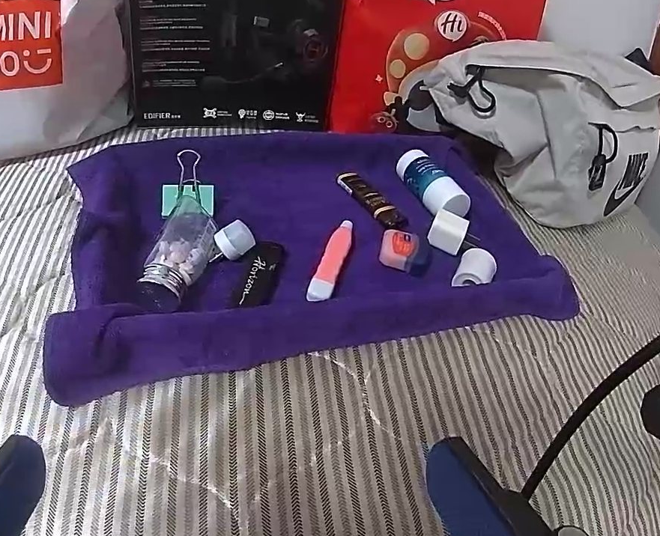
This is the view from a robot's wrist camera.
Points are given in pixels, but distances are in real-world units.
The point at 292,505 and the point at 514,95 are 398 mm apart.
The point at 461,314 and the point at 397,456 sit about 111 mm from each other.
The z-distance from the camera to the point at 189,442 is 225 mm.
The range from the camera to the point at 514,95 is 401 mm.
